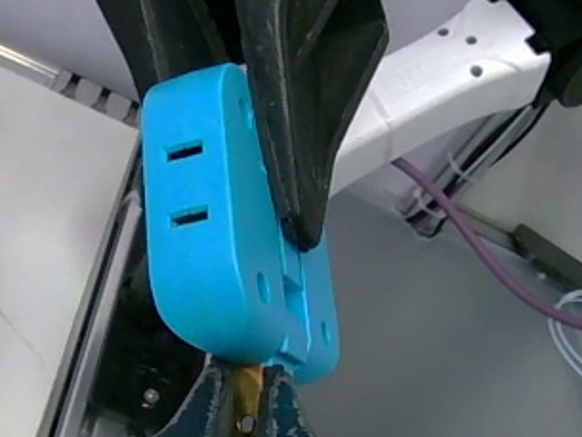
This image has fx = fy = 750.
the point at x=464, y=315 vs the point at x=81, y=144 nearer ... point at x=81, y=144
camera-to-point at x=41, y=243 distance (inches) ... 20.8
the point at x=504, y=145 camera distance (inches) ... 29.0
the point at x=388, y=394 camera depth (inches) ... 23.6
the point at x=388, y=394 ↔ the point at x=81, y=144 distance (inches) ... 12.8
